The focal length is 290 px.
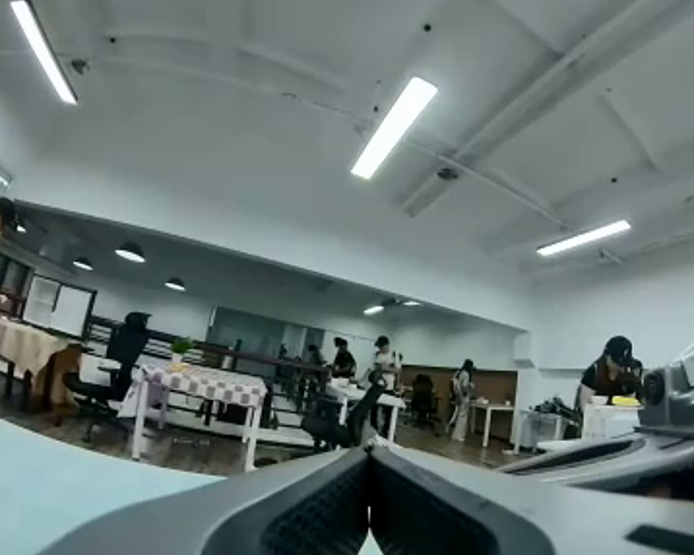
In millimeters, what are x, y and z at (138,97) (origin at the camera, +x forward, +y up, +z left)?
(2974, 2280, 2579)

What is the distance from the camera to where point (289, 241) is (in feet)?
11.871

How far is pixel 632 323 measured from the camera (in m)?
2.997

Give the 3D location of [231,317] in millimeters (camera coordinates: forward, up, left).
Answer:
(5097, -697, 2100)

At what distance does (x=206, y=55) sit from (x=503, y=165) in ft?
11.006

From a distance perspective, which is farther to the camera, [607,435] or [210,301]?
[210,301]

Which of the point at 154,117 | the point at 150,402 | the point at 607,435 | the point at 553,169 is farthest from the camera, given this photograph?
the point at 154,117

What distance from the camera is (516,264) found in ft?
15.584

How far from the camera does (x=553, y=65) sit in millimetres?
1844

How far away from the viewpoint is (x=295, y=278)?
5.184 metres

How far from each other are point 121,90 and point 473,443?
23.629 ft

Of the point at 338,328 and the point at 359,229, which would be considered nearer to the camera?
the point at 359,229

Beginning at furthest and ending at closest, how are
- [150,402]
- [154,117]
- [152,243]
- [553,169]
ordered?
[152,243] → [154,117] → [553,169] → [150,402]

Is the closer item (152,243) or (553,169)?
(553,169)

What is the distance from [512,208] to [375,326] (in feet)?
9.498

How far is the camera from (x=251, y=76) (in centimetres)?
273.4

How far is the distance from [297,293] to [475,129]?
3.742 meters

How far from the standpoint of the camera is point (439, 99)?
8.427 ft

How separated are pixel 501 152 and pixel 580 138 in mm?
830

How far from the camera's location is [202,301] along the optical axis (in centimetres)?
513.5

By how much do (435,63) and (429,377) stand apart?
15.639ft

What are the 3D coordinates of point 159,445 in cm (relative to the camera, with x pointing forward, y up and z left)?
(207.7, -142.8, 166.4)

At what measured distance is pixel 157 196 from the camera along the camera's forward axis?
3.205 m
